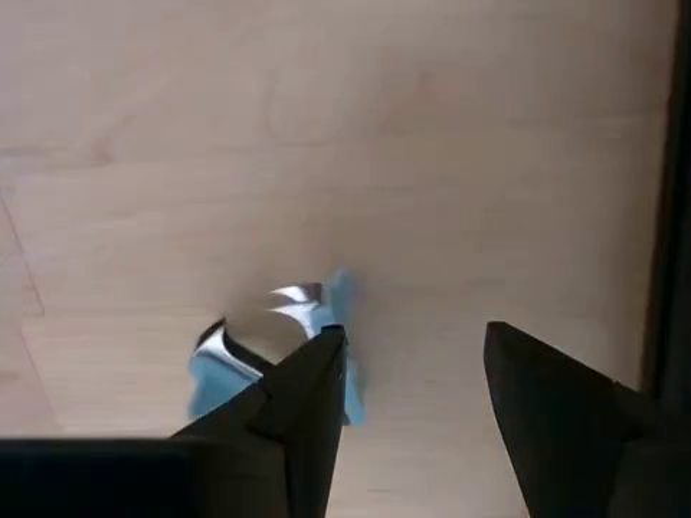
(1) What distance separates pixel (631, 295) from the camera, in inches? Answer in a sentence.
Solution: Seen from the camera, pixel (631, 295) lies at a depth of 5.5 in.
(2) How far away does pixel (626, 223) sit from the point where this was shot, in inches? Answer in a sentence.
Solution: From where the picture was taken, pixel (626, 223) is about 5.2 in away.
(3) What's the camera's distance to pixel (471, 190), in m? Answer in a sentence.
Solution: The camera sees pixel (471, 190) at a depth of 0.135 m.
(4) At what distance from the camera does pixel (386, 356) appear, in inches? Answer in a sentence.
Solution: Seen from the camera, pixel (386, 356) lies at a depth of 6.1 in.
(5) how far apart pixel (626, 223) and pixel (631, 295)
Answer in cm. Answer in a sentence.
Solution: A string stretched from pixel (626, 223) to pixel (631, 295) would measure 2.4 cm.
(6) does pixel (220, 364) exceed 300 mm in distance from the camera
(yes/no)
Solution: no
